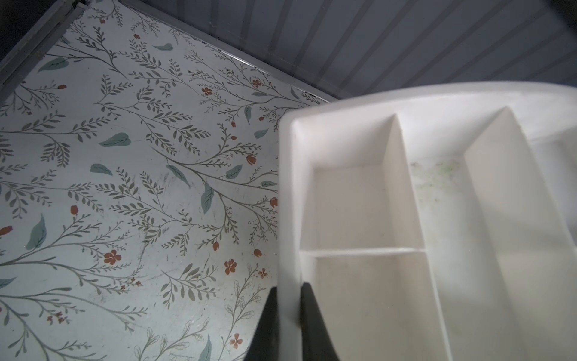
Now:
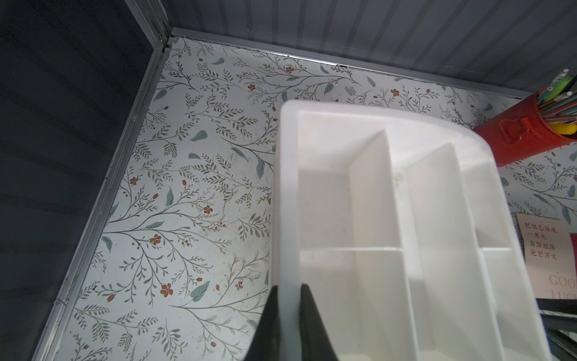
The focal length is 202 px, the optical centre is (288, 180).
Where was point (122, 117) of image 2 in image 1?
out of view
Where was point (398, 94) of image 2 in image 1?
hidden
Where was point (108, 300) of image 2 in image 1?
out of view
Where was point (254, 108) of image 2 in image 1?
[207, 118]
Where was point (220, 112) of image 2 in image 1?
[156, 113]
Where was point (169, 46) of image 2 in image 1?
[85, 2]
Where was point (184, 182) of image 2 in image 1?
[74, 210]
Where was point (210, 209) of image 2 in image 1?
[117, 257]
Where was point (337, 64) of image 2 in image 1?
[306, 92]
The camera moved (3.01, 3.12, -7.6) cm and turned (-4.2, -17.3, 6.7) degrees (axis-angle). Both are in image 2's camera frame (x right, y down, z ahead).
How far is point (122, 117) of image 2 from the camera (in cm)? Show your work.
Match in image 1: out of view, so can't triangulate
Depth by eye ≈ 41.2 cm
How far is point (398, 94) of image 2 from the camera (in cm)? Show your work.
Match in image 1: hidden, so can't triangulate
Depth by eye ≈ 45.2 cm
